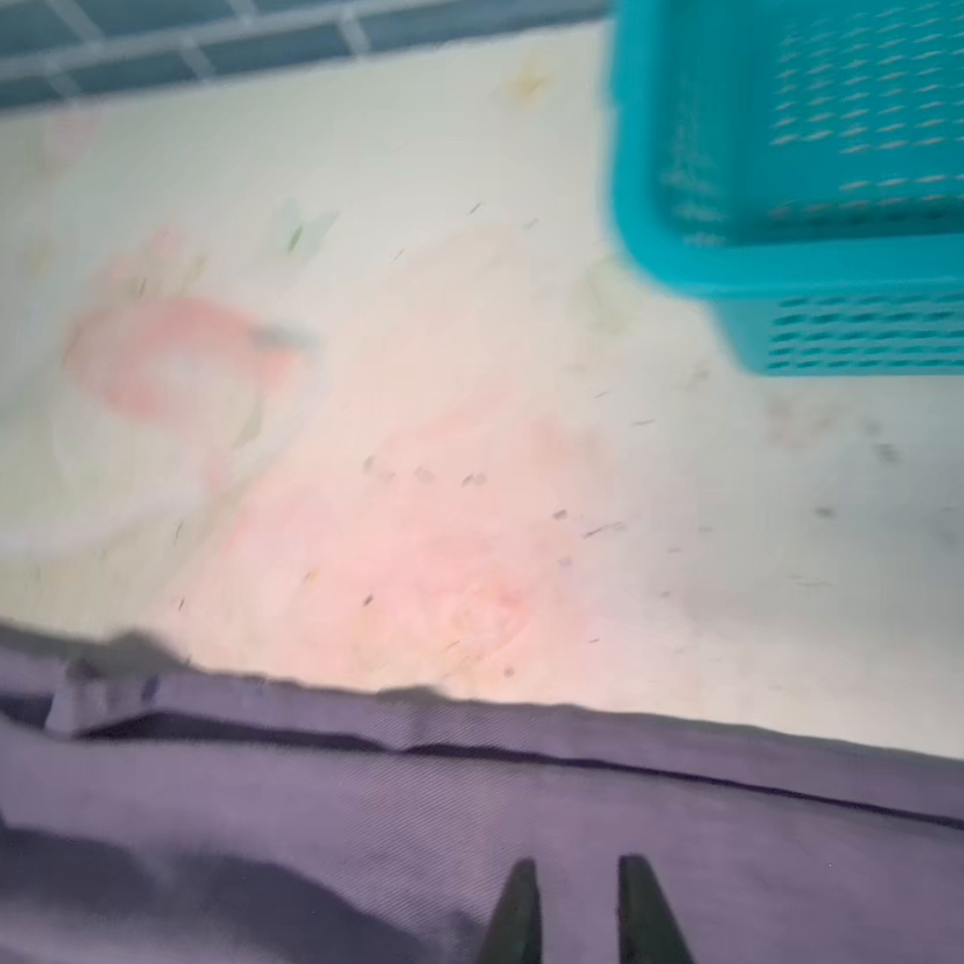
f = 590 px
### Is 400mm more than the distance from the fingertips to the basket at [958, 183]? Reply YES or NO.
YES

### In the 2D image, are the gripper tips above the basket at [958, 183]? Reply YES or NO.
NO

